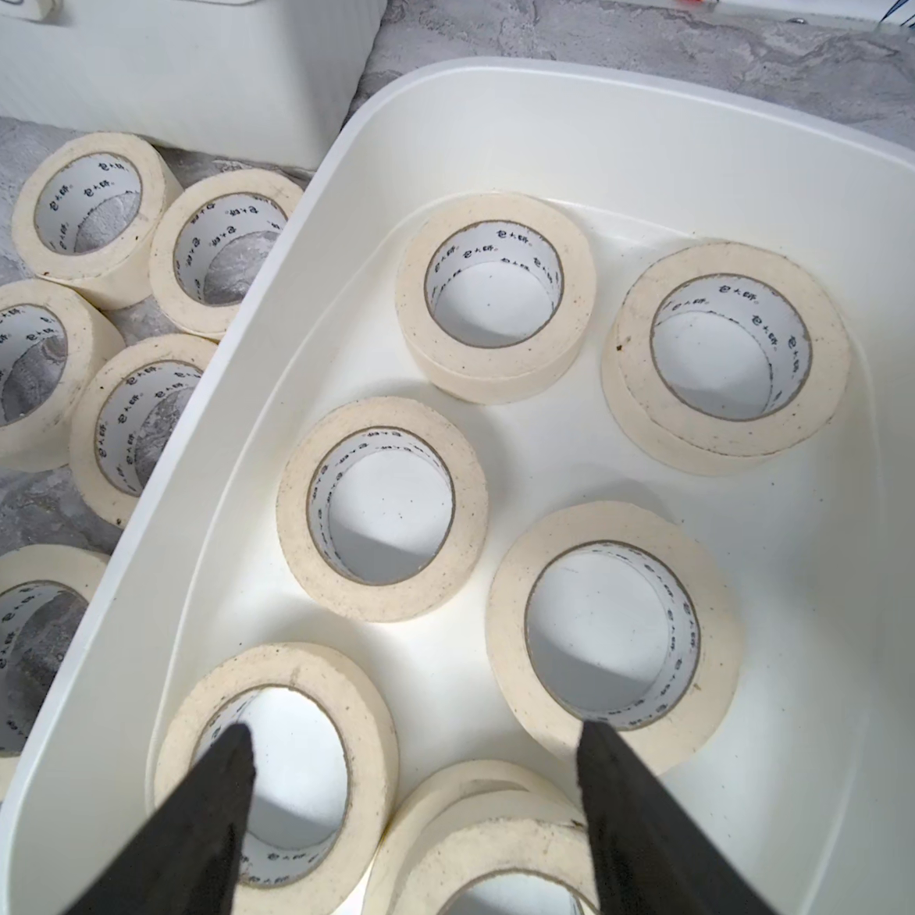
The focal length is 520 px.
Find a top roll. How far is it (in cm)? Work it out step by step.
Location: (104, 165)
Edge pixels: (71, 287), (116, 133)
Size in the image = √((116 − 71)² + (287 − 133)²) = 160 px
Physical size ≈ 12.0 cm
Depth = focal length × physical size ÷ size in the image = 520 × 12.0 ÷ 160 = 39.0 cm
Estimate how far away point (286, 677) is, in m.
0.263
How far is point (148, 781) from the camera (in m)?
0.272
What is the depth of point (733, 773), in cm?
26.0
